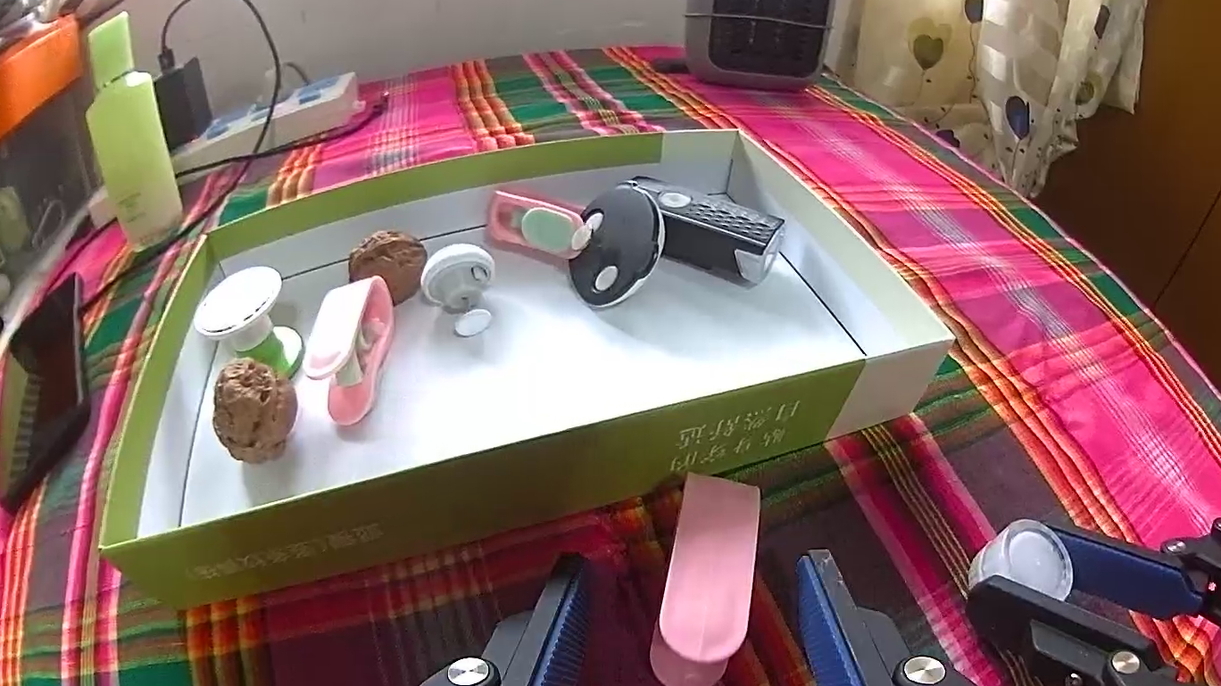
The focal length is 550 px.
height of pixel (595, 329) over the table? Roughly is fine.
It's 0 cm up.
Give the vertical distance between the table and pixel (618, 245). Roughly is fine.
It's 2 cm up.
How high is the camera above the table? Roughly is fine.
It's 13 cm up.
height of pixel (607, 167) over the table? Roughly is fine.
Its height is 2 cm.
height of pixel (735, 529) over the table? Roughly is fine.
It's 2 cm up.
